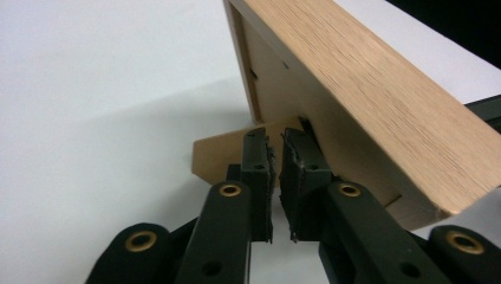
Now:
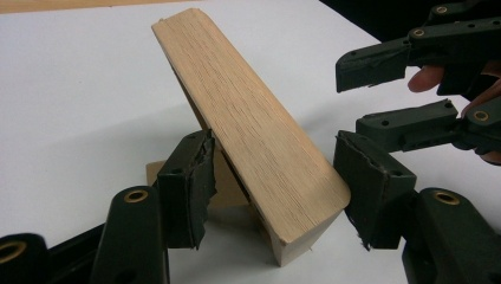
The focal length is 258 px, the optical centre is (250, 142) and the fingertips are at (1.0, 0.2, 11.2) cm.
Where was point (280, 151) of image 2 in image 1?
[414, 101]
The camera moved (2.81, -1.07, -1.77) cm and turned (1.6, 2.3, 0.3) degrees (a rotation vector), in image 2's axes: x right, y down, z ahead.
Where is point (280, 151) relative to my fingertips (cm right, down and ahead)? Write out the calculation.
Same point in image 1: (414, 101)
Lens distortion: small
With the camera's turn undone = (414, 101) rotated by (-1.6, -2.3, -0.3) degrees = (399, 108)
Disparity in x = 399 - 280 = 119 px
Pixels from centre = 399 - 250 = 149 px
Depth = (focal length × move right - pixels from centre × move ahead) / disparity = (258 × 2.81 - 149 × (-1.77)) / 119 = (724.98 - (-263.73)) / 119 = 988.71 / 119 = 8.3 cm
Right of the camera = (x - centre x) × depth / focal length = (280 - 250) × 8.3 / 258 = 1.0 cm
Down from the camera = (y - centre y) × depth / focal length = (151 - 142) × 8.3 / 258 = 0.3 cm
From the fingertips = (right, down, depth) - fingertips = (1.0, 0.3, 8.3) - (1.0, 0.2, 11.2) = (0.0, 0.1, -2.9) cm
If I closed now, would that point be between the fingertips? maybe
